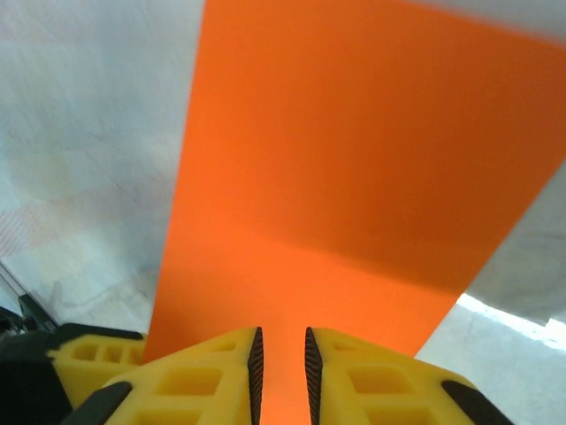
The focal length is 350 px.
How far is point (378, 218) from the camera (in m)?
0.109
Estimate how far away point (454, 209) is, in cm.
9.5
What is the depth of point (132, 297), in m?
0.244
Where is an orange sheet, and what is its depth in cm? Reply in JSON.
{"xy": [372, 141], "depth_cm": 10.3}
